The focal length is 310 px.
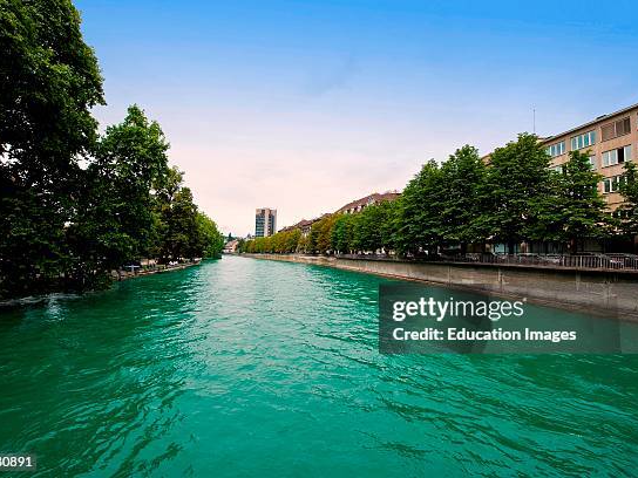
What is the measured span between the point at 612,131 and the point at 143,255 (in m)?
51.6

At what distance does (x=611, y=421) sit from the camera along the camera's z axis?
8089 mm

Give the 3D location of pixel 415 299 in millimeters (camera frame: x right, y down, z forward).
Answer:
(9297, 5854, 30105)

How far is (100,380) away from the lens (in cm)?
919

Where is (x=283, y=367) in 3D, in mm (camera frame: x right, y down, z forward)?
(-1269, 4512, 10860)

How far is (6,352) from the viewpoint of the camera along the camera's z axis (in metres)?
11.0

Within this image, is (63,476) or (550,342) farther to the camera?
(550,342)

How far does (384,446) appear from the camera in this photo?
6641 mm

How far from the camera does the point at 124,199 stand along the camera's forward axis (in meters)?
22.1

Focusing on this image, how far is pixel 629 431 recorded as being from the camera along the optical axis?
7628mm

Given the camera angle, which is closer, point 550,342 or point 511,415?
point 511,415

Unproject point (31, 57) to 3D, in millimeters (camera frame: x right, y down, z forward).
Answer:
(-12396, -7780, 13148)

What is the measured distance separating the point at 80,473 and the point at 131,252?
21.0m

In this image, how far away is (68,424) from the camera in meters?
6.80

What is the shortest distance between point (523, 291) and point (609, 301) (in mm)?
6653

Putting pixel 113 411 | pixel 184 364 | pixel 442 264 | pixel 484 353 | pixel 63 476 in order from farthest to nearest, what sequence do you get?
pixel 442 264 → pixel 484 353 → pixel 184 364 → pixel 113 411 → pixel 63 476

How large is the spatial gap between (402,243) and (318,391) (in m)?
39.2

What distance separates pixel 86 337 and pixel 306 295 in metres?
18.2

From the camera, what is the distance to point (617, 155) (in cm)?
3537

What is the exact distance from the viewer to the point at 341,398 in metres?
8.68

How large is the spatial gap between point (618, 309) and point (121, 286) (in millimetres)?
41097

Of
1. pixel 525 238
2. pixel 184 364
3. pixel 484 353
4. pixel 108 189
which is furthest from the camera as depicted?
pixel 525 238
